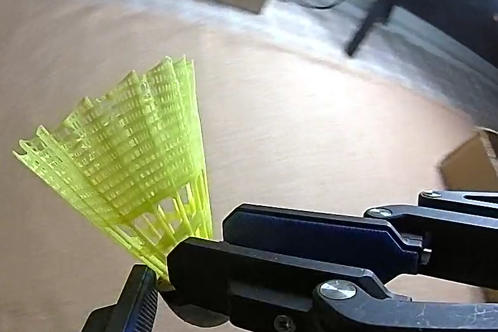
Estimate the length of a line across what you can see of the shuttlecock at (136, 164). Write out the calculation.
True size ~ 5.2 cm
Endpoints: (88, 220), (196, 96)
Apparent size = sqrt((196 - 88)**2 + (220 - 96)**2) = 164 px
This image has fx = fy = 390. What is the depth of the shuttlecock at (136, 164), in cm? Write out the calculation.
Depth = focal length * true size / apparent size = 390 * 5.2 / 164 = 12.4 cm
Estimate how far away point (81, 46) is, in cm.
26.6
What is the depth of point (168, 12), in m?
0.33
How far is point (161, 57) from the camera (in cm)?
29.1
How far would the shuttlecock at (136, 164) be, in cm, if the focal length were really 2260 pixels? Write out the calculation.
Depth = focal length * true size / apparent size = 2260 * 5.2 / 164 = 71.7 cm
